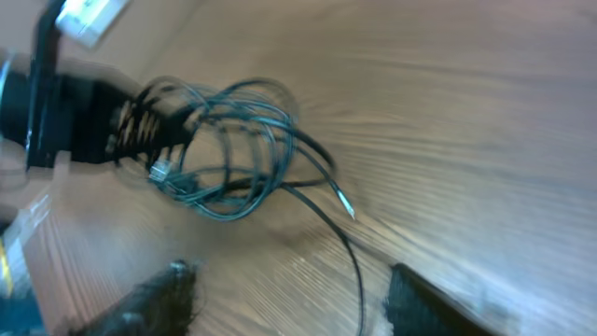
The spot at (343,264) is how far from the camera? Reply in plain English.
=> About 32.8 cm.
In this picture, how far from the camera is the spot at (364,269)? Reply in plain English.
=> Somewhere near 31.5 cm.
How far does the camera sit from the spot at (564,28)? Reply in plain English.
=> It's roughly 32.9 cm from the lens.
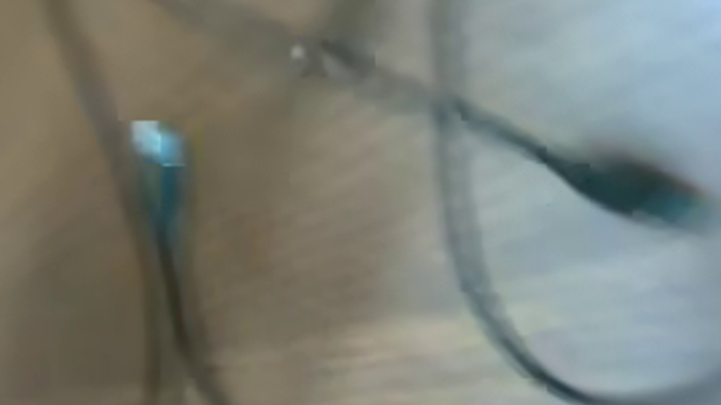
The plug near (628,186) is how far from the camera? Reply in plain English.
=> About 29.8 cm.
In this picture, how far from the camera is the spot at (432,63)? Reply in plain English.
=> Somewhere near 32.1 cm.
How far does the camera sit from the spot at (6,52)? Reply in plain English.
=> It's roughly 41.9 cm from the lens.
